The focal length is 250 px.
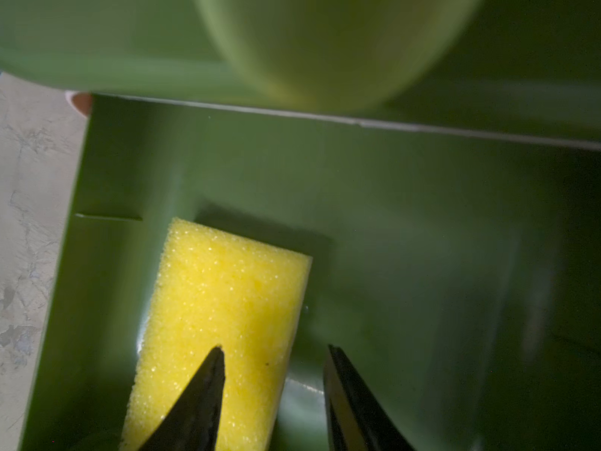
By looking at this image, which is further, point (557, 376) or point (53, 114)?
point (53, 114)

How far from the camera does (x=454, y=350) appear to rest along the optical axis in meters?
0.115

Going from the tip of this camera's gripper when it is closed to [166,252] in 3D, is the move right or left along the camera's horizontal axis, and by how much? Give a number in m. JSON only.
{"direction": "left", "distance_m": 0.055}

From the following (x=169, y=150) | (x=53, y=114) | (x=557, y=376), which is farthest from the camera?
(x=53, y=114)

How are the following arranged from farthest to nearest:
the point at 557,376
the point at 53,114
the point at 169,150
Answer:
the point at 53,114 → the point at 169,150 → the point at 557,376

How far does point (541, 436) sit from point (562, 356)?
0.028m

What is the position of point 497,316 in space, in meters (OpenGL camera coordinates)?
(0.080, -0.035, -0.113)

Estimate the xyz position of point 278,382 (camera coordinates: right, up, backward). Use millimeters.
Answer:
(-11, -65, -113)

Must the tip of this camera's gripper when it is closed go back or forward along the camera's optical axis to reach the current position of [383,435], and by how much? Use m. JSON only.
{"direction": "back", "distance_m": 0.033}

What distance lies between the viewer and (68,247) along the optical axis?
0.097 m

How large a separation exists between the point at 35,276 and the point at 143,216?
0.703ft

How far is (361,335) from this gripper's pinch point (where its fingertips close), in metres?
0.044

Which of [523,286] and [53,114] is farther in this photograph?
[53,114]

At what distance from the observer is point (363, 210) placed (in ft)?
0.404

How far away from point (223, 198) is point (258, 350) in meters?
0.072

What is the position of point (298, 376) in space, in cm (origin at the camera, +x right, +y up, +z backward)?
(-0.2, -6.7, -12.2)

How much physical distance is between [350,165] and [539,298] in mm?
88

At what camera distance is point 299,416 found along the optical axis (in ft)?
0.399

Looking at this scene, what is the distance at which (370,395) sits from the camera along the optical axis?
74 mm

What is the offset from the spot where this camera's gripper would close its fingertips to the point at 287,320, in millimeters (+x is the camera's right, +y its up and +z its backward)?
(3, 11, -17)

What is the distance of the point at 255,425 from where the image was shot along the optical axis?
0.110 m

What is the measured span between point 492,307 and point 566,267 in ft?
0.091

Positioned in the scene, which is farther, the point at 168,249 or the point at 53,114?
the point at 53,114

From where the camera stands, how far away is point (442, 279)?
0.117 meters

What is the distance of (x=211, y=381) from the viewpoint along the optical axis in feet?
0.252

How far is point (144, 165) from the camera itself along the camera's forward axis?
4.88 inches

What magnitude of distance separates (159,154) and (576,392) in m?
0.194
